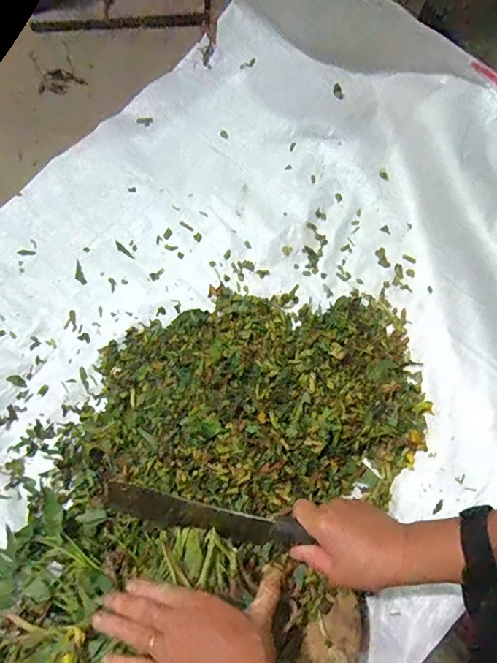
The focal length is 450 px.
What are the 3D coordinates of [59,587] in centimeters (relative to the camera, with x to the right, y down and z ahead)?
(-19.8, 26.7, 46.6)

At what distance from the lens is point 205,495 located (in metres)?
0.48

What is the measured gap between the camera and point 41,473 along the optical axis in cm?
55.6

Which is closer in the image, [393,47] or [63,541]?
[63,541]

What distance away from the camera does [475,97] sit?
0.66 m

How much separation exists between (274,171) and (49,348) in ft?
1.34

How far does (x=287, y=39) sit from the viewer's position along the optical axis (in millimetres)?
729

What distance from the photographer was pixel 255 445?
1.656ft

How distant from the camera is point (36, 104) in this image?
72.4cm

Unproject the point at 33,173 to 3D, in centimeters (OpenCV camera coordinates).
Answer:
(-32.9, -24.1, 69.0)

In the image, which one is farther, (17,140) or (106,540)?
(17,140)

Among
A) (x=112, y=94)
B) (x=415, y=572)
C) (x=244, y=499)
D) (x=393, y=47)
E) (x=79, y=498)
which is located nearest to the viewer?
(x=415, y=572)

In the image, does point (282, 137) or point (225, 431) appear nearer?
point (225, 431)

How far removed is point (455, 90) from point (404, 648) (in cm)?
72.3

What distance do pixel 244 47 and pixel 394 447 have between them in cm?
65.2

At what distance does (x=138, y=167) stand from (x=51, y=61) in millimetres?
257

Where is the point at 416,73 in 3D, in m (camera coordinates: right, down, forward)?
(0.250, -0.383, 0.683)

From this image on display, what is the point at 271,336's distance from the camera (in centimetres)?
58.5

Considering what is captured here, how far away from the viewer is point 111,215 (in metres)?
0.66

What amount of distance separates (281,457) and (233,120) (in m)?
0.51

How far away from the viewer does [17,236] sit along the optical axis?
0.65 m

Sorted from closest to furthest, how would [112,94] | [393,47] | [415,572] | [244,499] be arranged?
[415,572] → [244,499] → [393,47] → [112,94]

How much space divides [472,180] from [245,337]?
13.69 inches
